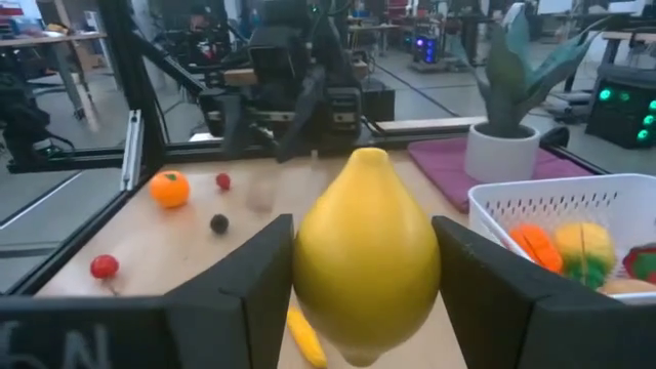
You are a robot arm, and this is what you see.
Tell me if the lemon at [366, 254] is farther away than the spot at pixel [71, 71]. no
How far off is the spot at pixel [16, 158] from whoever took this picture? Answer in centimetres. 62.6cm
The spot at pixel [42, 221] — depth? Answer in centimetres. 208.3cm
